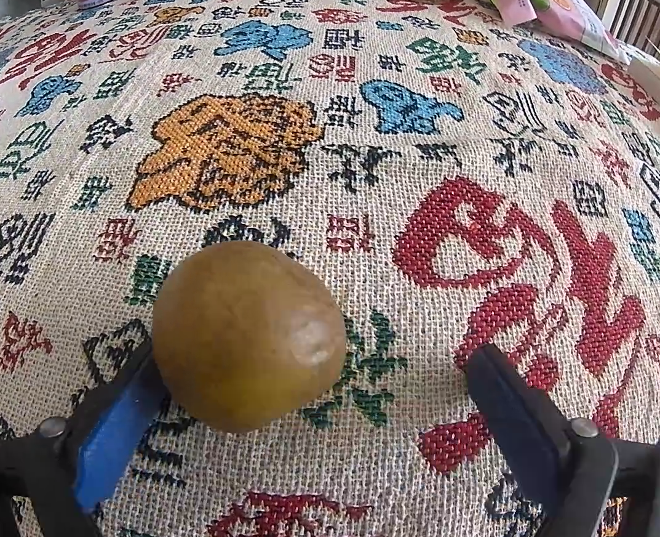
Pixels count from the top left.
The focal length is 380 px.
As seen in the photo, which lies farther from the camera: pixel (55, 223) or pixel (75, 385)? pixel (55, 223)
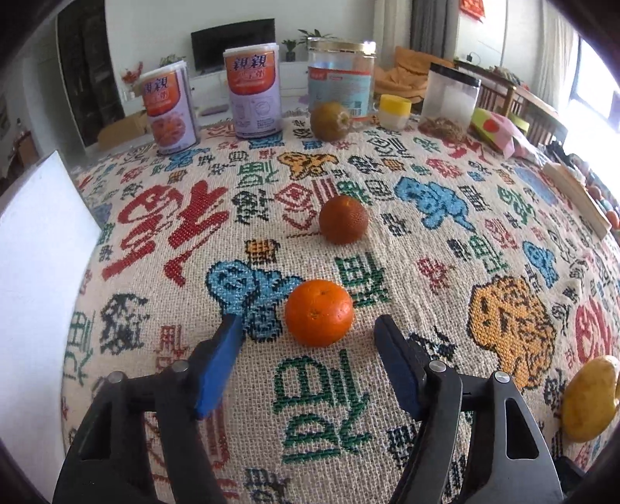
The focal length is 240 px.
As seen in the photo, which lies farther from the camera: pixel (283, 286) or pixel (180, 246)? pixel (180, 246)
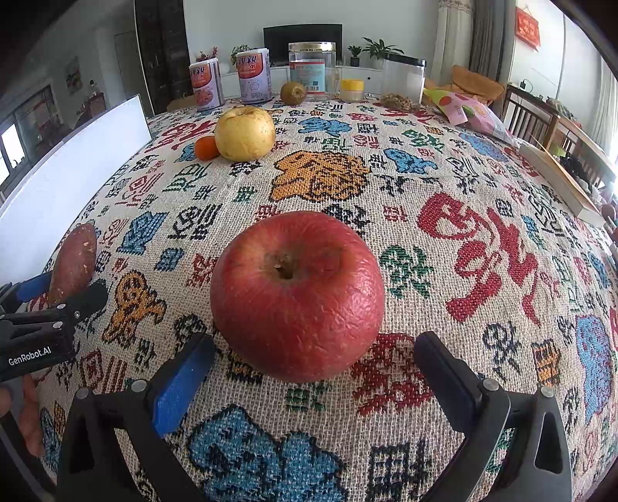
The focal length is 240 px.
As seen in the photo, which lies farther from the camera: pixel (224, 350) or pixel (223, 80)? pixel (223, 80)
